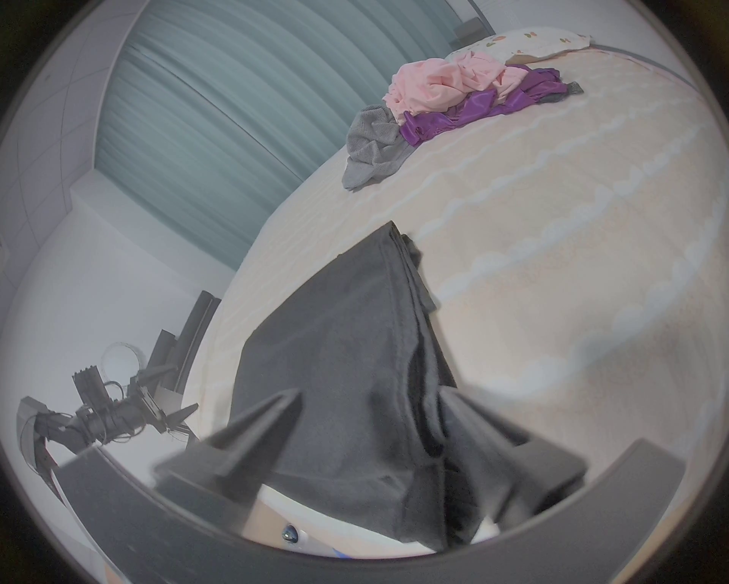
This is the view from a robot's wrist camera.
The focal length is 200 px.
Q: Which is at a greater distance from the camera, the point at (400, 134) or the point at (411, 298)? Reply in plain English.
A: Comparing the point at (400, 134) with the point at (411, 298), the object at greater depth is the point at (400, 134).
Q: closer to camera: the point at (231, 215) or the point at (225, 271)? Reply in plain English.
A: Of the point at (231, 215) and the point at (225, 271), the shallower in depth is the point at (231, 215).
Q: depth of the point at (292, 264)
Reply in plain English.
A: From the viewpoint of this photo, the point at (292, 264) is 38.6 centimetres away.
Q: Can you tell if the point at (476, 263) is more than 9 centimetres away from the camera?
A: yes
